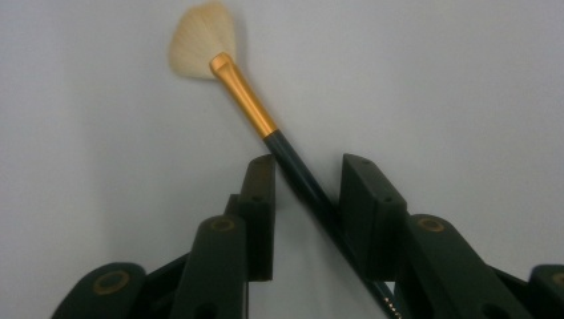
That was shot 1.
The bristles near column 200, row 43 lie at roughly 11.2 centimetres from the camera.
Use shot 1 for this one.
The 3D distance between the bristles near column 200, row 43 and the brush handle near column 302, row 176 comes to 6.6 centimetres.
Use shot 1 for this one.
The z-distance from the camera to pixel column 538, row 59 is 11.0 centimetres.
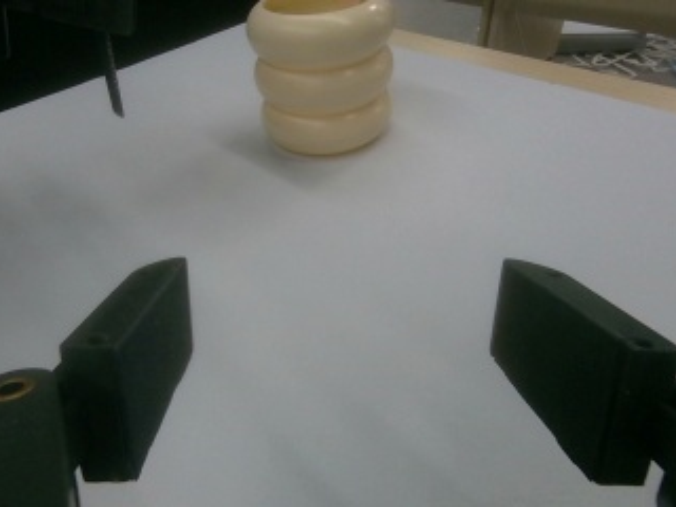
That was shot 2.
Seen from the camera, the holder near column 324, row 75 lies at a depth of 30.3 centimetres.
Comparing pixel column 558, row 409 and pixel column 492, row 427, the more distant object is pixel column 492, row 427.
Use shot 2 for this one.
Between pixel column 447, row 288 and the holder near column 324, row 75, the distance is 16.1 centimetres.
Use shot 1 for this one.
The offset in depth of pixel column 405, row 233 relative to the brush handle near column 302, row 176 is -2.6 centimetres.
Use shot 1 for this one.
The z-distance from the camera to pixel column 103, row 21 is 11.4 centimetres.
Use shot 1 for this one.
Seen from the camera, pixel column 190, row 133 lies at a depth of 11.2 centimetres.
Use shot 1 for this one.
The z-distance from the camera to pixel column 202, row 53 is 11.2 centimetres.
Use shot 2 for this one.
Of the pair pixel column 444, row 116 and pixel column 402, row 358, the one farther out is pixel column 444, row 116.
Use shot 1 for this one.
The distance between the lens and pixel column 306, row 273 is 11.0 centimetres.
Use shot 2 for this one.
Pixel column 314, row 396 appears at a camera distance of 20.3 centimetres.
